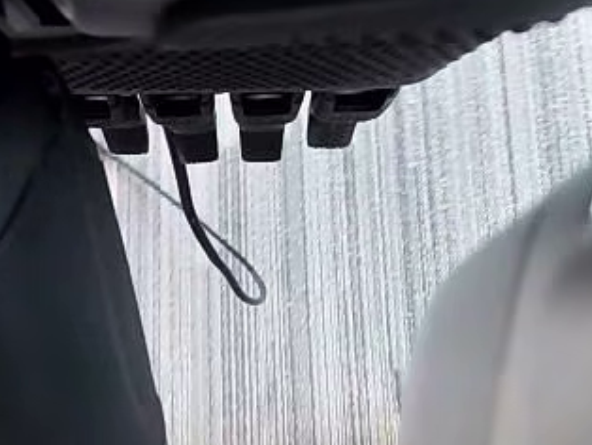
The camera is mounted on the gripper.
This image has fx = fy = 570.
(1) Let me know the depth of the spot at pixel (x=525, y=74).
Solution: Roughly 22.9 inches
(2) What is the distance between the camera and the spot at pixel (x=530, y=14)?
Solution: Roughly 2.7 inches
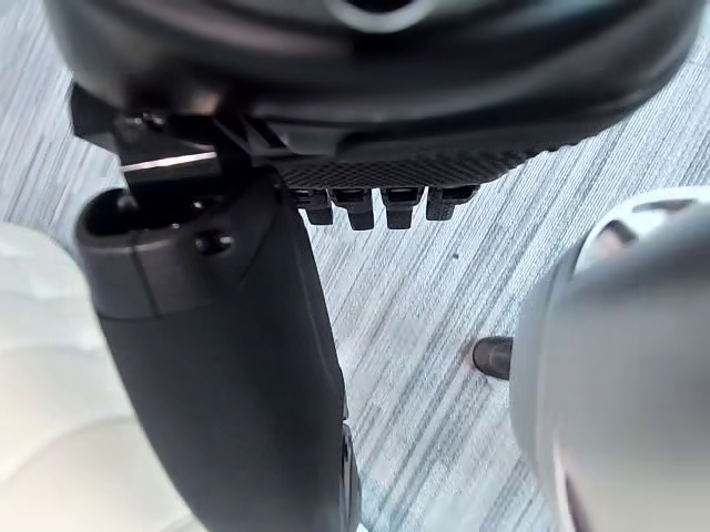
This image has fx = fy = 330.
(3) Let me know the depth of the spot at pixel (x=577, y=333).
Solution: Roughly 5.5 inches
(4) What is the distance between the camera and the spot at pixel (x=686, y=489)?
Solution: Roughly 3.7 inches
